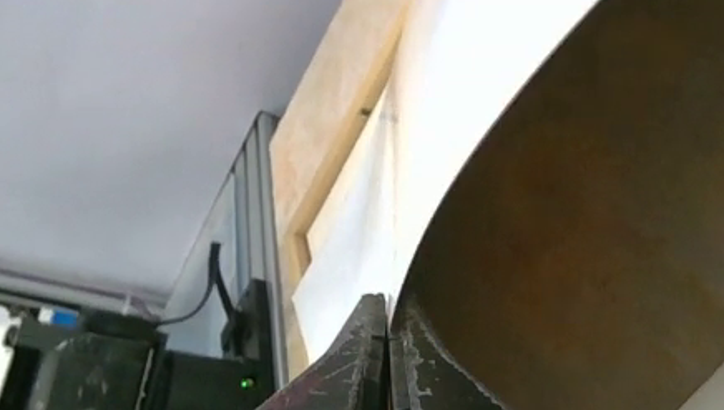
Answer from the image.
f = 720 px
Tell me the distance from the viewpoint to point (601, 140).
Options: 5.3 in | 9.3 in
9.3 in

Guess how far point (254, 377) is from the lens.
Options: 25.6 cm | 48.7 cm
48.7 cm

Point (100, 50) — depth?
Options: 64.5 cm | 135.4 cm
64.5 cm

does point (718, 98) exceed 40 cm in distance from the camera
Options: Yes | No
No

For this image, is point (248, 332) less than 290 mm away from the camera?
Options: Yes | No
No

